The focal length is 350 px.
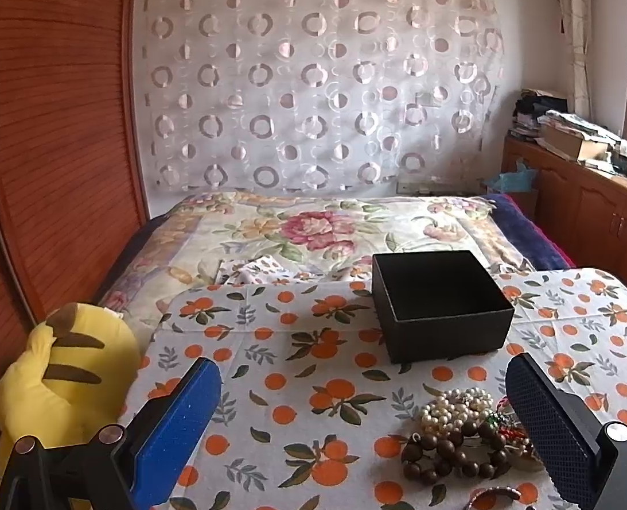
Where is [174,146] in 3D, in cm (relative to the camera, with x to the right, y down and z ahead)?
(-91.4, -69.0, 208.0)

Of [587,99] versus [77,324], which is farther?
[587,99]

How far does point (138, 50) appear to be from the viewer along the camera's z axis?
1.769 meters

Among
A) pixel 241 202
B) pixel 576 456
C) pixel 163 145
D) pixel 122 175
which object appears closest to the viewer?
pixel 576 456

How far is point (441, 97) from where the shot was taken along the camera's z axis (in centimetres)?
194.5

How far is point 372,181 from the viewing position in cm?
222.9

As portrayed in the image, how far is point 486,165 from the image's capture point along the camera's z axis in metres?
2.135

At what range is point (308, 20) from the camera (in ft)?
5.754

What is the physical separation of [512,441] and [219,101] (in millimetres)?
2189

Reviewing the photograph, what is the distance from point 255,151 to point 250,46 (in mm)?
667

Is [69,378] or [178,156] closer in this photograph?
[69,378]

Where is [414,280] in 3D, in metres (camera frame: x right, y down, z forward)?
(0.124, 0.032, 0.423)

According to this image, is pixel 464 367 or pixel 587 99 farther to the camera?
pixel 587 99

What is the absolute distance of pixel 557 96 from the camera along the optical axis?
1691 millimetres

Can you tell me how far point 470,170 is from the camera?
214.7 centimetres

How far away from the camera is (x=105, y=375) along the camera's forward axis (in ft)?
1.516

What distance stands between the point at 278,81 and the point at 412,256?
1862mm

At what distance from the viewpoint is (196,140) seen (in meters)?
2.076

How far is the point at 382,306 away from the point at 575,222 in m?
1.674

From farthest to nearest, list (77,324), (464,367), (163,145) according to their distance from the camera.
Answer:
(163,145)
(77,324)
(464,367)

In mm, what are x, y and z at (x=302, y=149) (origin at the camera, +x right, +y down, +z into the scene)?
(-78, -650, 2124)

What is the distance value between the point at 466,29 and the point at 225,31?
147.6 centimetres

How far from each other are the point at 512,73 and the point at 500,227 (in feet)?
4.512
